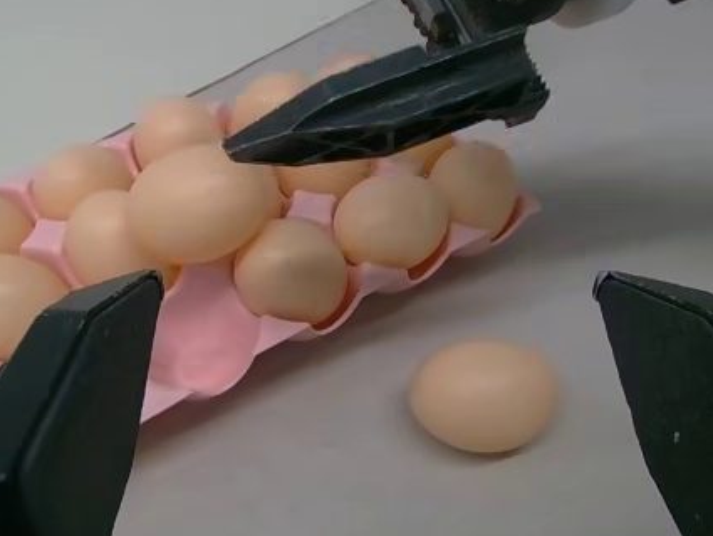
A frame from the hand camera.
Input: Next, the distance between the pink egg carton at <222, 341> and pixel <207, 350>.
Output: 7 mm.
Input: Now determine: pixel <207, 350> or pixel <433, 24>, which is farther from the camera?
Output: Pixel <207, 350>.
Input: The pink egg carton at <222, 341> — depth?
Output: 241 mm.
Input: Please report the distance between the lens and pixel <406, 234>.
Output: 250 mm.
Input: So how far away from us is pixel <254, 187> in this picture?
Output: 242 mm.
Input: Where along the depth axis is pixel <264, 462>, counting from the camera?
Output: 222 mm.
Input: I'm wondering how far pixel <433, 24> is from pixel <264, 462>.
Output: 148 mm.
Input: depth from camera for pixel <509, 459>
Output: 227 mm.
